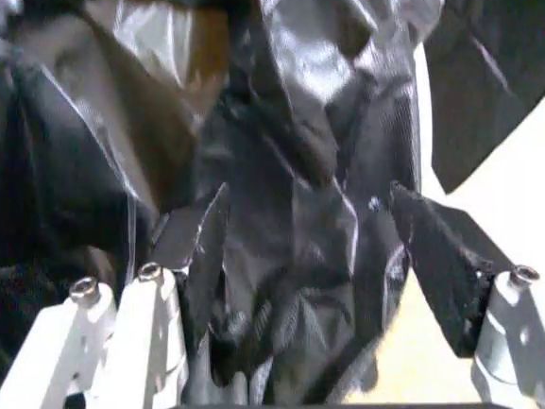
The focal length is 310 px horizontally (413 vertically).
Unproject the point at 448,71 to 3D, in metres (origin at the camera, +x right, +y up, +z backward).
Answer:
(0.205, 0.117, -0.352)

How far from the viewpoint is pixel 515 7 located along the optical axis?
27.8cm

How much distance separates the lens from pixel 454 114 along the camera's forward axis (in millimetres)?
357

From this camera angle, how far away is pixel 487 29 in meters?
0.30

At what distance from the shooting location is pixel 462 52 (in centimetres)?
33.2

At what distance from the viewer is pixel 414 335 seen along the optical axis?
1.722ft

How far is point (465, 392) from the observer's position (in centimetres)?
50.1

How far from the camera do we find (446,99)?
0.36 m

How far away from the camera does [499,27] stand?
0.963 feet

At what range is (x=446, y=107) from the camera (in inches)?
14.34
